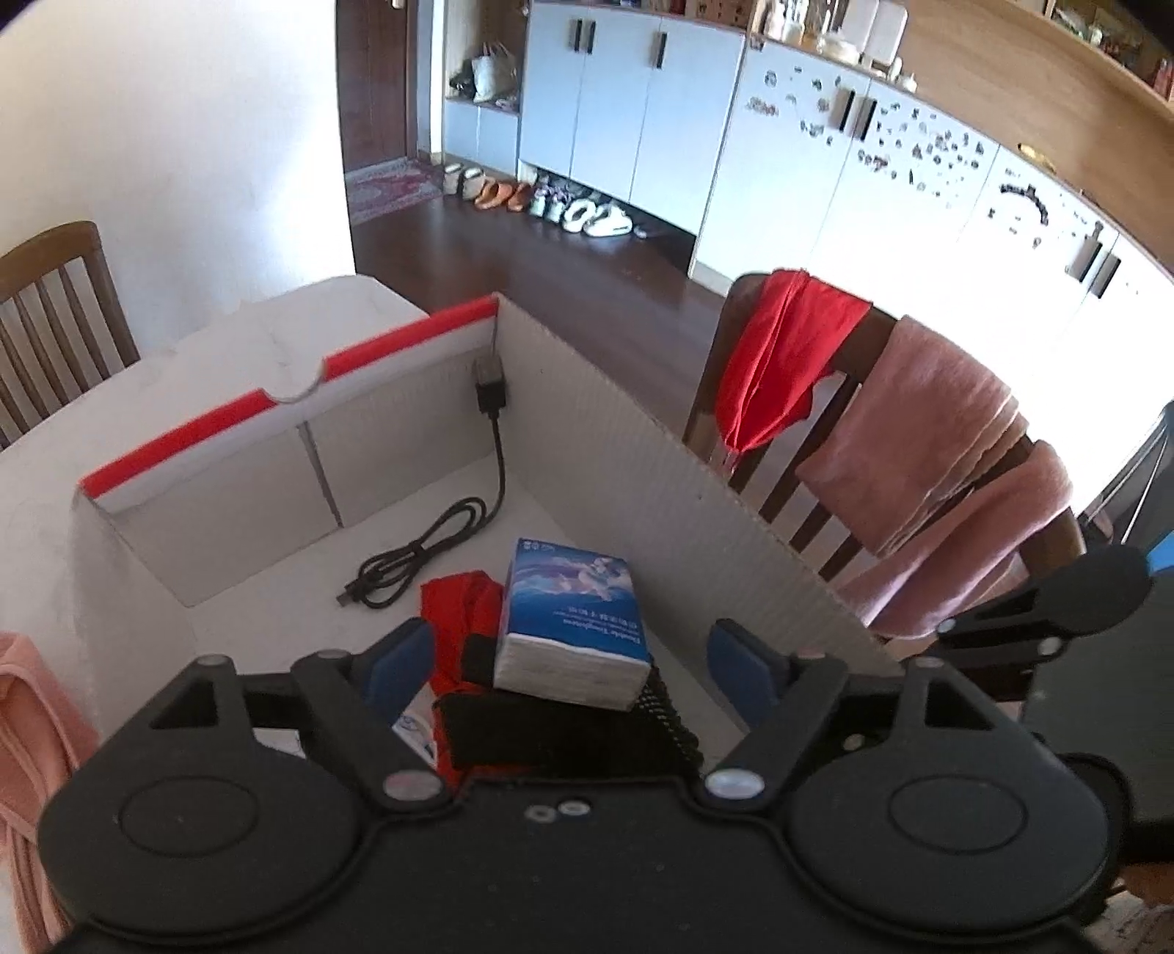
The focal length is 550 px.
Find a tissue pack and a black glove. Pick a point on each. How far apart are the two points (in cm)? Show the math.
Tissue pack: pixel (574, 621), depth: about 18.9 cm
Black glove: pixel (541, 726), depth: about 17.8 cm
Difference in the image plane: about 3.7 cm
Depth difference = 18.9 - 17.8 = 1.1 cm
Total distance = sqrt(difference in the image plane^2 + depth difference^2) = sqrt(3.7^2 + 1.1^2) = 3.9 cm
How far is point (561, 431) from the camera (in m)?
0.251
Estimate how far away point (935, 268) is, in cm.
124.1
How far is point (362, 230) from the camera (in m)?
1.967
